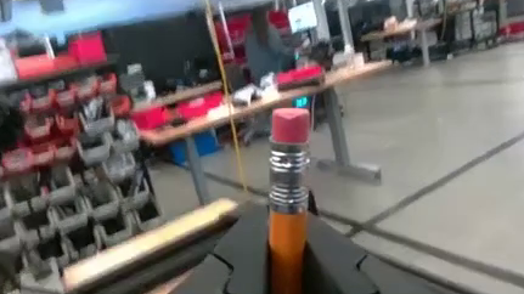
Measured point to point, the orange pencil @ [288, 194] and the metal ferrule @ [288, 159] are 7 mm apart.
End to end, the metal ferrule spans about 14 mm.
